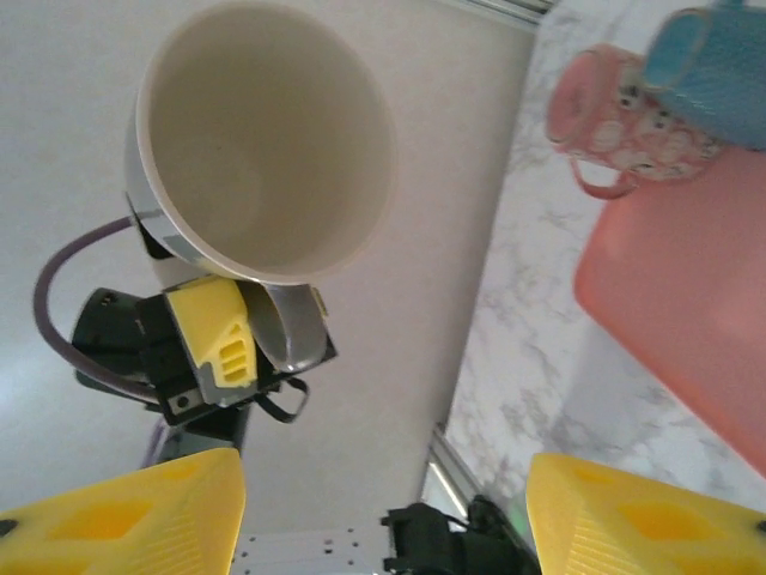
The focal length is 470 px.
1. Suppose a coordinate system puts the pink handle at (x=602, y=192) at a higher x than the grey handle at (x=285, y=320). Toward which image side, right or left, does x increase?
right
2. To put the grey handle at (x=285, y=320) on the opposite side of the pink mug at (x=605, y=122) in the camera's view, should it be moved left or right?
right
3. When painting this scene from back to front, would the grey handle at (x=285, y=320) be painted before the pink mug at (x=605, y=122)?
no
